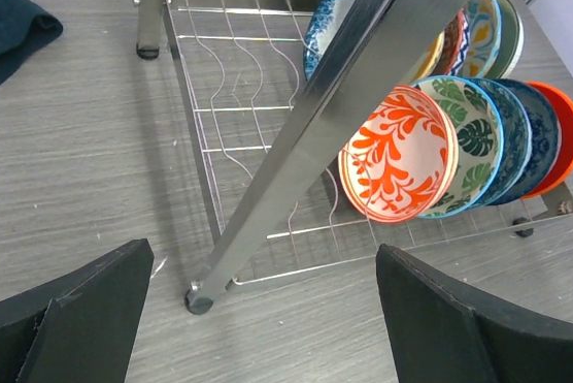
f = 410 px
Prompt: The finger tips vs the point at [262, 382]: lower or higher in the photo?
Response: higher

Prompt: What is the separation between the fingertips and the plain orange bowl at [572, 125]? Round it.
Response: approximately 34 centimeters

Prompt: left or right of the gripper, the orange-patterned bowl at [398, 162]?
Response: right

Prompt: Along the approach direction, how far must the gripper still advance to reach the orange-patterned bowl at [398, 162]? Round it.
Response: approximately 19 centimeters

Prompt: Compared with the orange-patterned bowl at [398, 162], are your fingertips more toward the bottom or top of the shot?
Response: bottom

